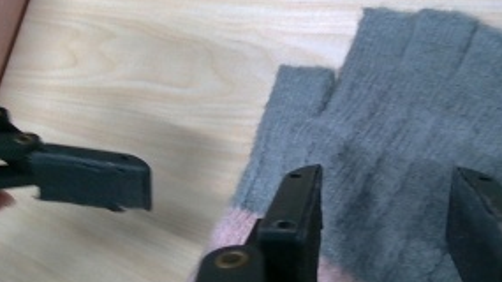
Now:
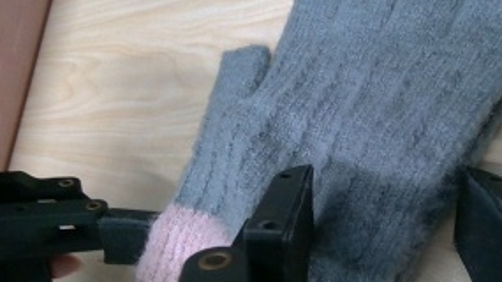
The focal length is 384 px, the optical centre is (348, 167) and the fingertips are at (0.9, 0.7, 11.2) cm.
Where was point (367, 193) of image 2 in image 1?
[441, 219]
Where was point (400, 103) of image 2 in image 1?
[470, 146]
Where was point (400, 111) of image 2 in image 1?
[471, 154]
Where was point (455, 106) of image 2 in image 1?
out of view
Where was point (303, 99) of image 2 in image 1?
[377, 128]
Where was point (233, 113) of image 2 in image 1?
[303, 130]
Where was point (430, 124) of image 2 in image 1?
[499, 169]
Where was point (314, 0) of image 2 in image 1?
[380, 36]
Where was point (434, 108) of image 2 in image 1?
out of view
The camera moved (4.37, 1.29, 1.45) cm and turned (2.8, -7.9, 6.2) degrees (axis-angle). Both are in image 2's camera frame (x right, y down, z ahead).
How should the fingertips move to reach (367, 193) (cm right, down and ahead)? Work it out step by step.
Same point in image 1: (441, 219)
Lens distortion: small
With the camera's turn undone = (441, 219) rotated by (-2.8, 7.9, -6.2) degrees = (507, 227)
Parallax in x = 507 - 367 = 140 px
Pixels from centre = 507 - 348 = 159 px
Depth = (focal length * move right - pixels from centre * move ahead) / parallax = (384 * 4.37 - 159 * 1.45) / 140 = (1678.08 - 230.55) / 140 = 1447.53 / 140 = 10.3 cm
Right of the camera = (x - centre x) * depth / focal length = (367 - 348) * 10.3 / 384 = 0.5 cm
Down from the camera = (y - centre y) * depth / focal length = (193 - 167) * 10.3 / 384 = 0.7 cm
Offset = (right, down, depth) - fingertips = (0.5, 0.7, 10.3) - (0.9, 0.7, 11.2) = (-0.4, 0.0, -0.9) cm
Between the fingers? yes
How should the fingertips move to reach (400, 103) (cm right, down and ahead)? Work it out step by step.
Same point in image 1: (470, 146)
Lens distortion: small
With the camera's turn undone = (470, 146) rotated by (-2.8, 7.9, -6.2) degrees = (529, 147)
Parallax in x = 529 - 400 = 129 px
Pixels from centre = 529 - 348 = 181 px
Depth = (focal length * move right - pixels from centre * move ahead) / parallax = (384 * 4.37 - 181 * 1.45) / 129 = (1678.08 - 262.45) / 129 = 1415.63 / 129 = 11.0 cm
Right of the camera = (x - centre x) * depth / focal length = (400 - 348) * 11.0 / 384 = 1.5 cm
Down from the camera = (y - centre y) * depth / focal length = (103 - 167) * 11.0 / 384 = -1.8 cm
Offset = (right, down, depth) - fingertips = (1.5, -1.8, 11.0) - (0.9, 0.7, 11.2) = (0.6, -2.5, -0.2) cm
Between the fingers? no
